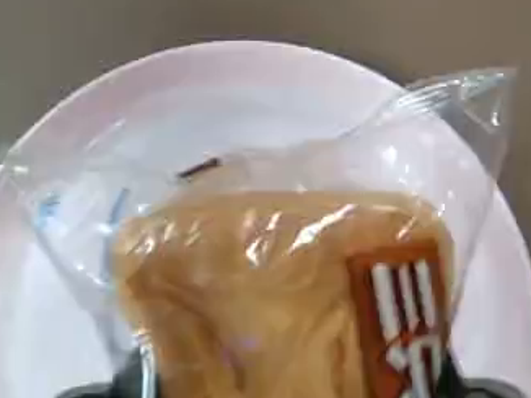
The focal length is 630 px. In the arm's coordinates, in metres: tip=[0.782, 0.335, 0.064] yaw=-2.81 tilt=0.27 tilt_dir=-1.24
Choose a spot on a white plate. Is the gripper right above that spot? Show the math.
White plate: pixel (7, 292)
Spot straight below the gripper: (301, 336)
Error right in the picture ≈ -0.099 m
Error up in the picture ≈ 0.005 m
Picture right, in the arm's axes = (cos(yaw), sin(yaw)) = (cos(-2.81), sin(-2.81)) = (-0.946, -0.326)
Picture up, in the arm's axes = (-sin(yaw), cos(yaw)) = (0.326, -0.946)
Move = error right × picture right + error up × picture up = -0.099 × (-0.946, -0.326) + 0.005 × (0.326, -0.946) = (0.095, 0.028) m
Target = tip + move = (0.782, 0.335) + (0.095, 0.028) = (0.877, 0.363) m
Length of the move = √(0.095² + 0.028²) = 0.099 m
Lined up (within 0.02 m)? 0.099 ≥ 0.02, so no
